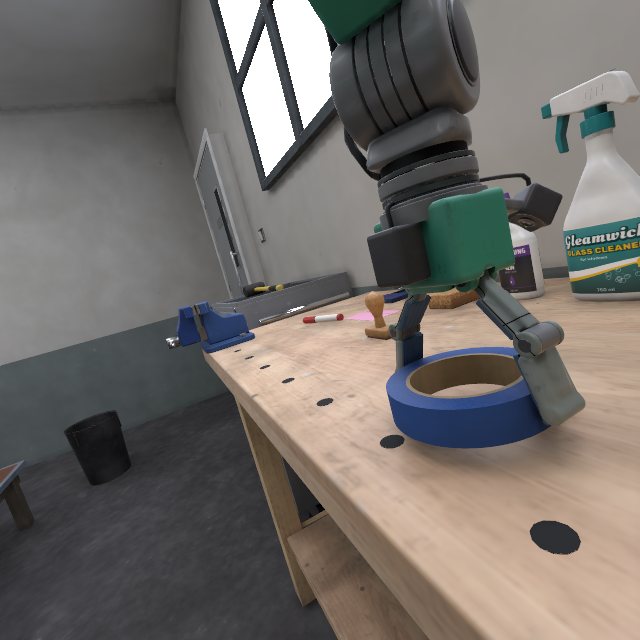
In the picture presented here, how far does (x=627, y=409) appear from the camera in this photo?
0.229 m

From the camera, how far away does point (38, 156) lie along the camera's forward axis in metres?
3.009

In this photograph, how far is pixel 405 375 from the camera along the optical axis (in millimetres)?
279

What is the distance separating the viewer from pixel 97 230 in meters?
3.200

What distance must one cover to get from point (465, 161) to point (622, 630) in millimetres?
215

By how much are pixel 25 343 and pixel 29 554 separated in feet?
6.210

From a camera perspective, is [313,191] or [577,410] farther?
[313,191]

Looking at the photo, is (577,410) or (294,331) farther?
(294,331)

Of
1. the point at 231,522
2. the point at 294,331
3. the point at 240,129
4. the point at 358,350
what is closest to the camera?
the point at 358,350

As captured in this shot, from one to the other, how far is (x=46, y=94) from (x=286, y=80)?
273.9cm

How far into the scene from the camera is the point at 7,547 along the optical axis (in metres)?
1.897

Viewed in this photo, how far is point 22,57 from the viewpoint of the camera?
95.36 inches

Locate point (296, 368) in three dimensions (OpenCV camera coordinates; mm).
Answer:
(-35, 73, 533)

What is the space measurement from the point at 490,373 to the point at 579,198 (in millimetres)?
332

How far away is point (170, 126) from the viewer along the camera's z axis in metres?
3.415

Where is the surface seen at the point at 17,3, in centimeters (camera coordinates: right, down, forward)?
(-173.8, -181.8, 203.1)

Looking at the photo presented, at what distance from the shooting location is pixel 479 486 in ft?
0.643

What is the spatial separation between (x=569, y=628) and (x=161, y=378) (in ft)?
12.273

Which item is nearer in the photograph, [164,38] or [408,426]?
[408,426]

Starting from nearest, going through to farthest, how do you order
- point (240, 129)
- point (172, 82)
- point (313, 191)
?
point (313, 191) < point (240, 129) < point (172, 82)

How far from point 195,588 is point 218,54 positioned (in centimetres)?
258.1

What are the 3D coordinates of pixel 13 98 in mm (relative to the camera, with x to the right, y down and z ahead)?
(-2426, -1753, 2798)

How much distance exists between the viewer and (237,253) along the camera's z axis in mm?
2495
